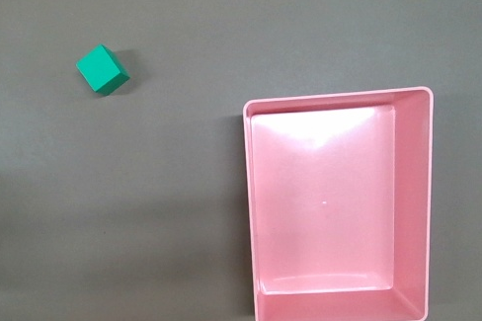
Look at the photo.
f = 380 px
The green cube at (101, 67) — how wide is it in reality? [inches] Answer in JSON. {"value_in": 2.1}
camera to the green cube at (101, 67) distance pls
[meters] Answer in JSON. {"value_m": 0.553}
